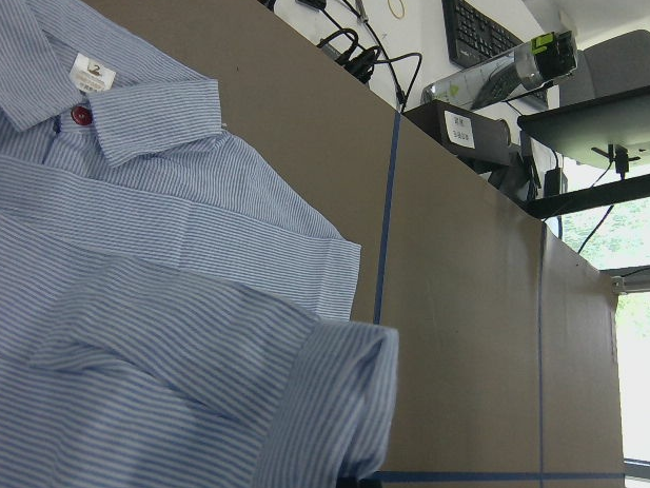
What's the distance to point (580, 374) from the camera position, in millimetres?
Somewhere near 887 mm.
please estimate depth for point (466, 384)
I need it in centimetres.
That's 60.7 cm.
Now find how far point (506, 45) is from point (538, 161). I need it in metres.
I get 0.272 m.
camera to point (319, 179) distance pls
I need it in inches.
Roughly 18.7 in.
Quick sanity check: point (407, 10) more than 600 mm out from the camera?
Yep.
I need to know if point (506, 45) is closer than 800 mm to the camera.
Nope.
